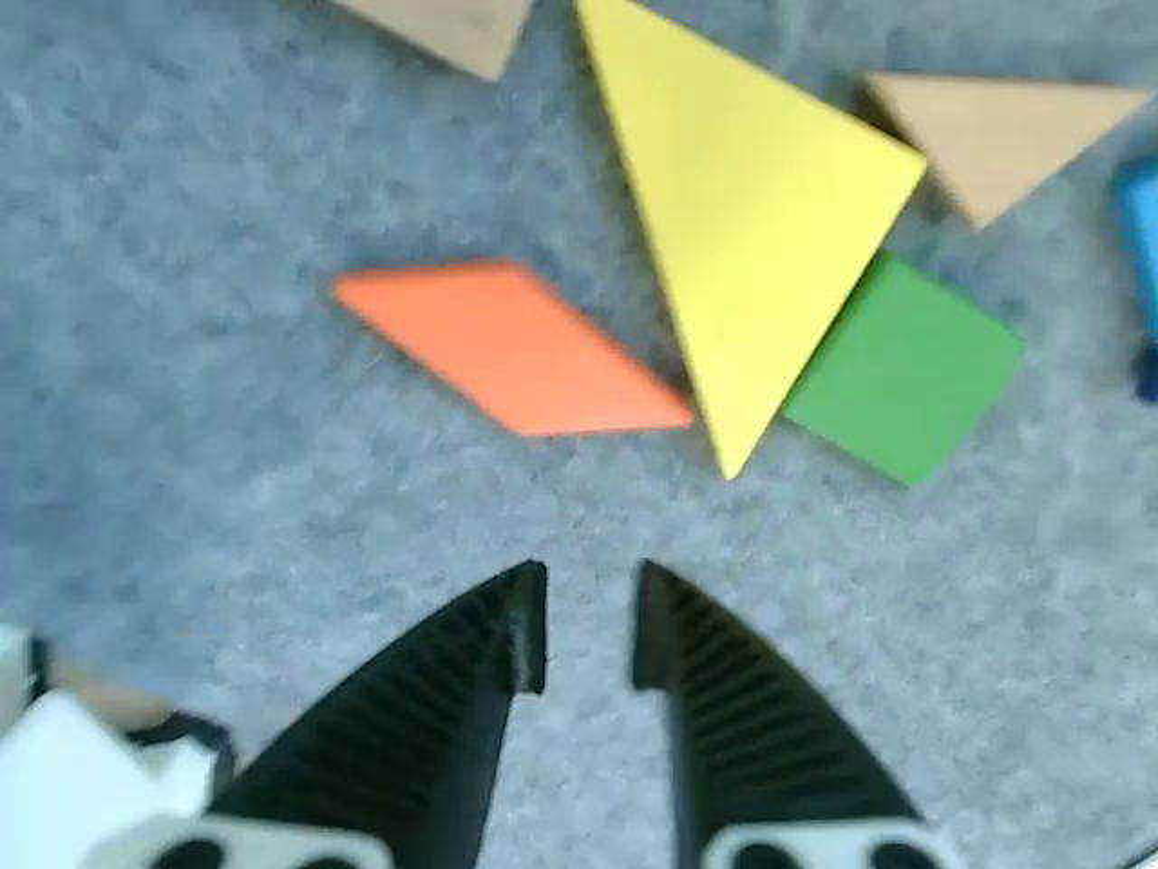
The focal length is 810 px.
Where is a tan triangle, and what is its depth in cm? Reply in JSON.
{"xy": [996, 136], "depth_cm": 14.0}
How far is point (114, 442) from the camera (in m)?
0.18
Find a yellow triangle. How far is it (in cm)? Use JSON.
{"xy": [769, 194], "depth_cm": 14.5}
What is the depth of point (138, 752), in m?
0.21
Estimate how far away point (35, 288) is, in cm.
16.3
